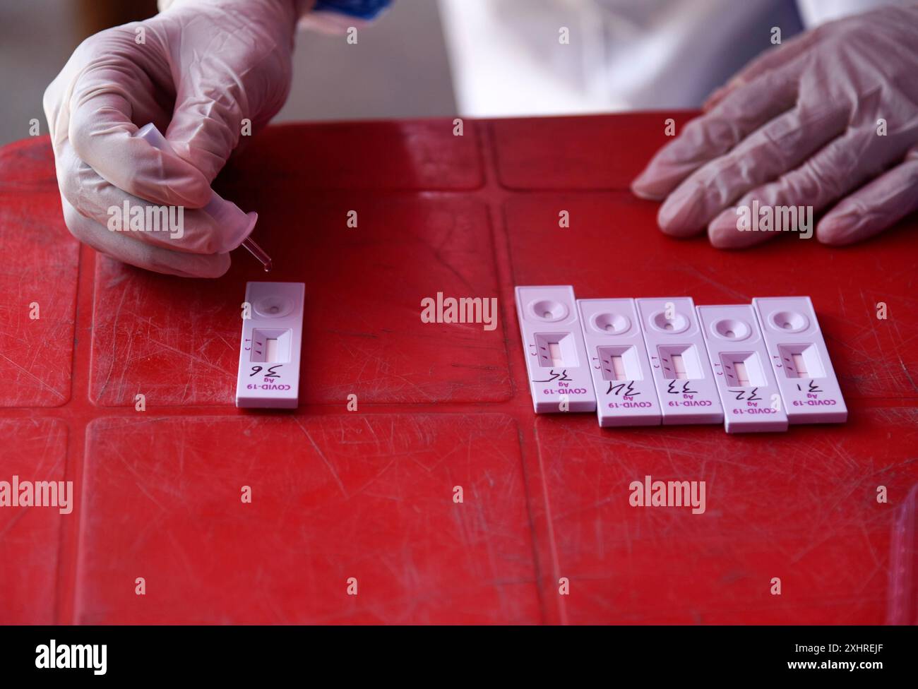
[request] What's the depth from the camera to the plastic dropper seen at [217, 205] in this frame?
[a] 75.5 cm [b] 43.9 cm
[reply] [b] 43.9 cm
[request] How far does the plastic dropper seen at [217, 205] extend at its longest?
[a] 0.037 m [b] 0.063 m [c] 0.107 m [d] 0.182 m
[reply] [b] 0.063 m
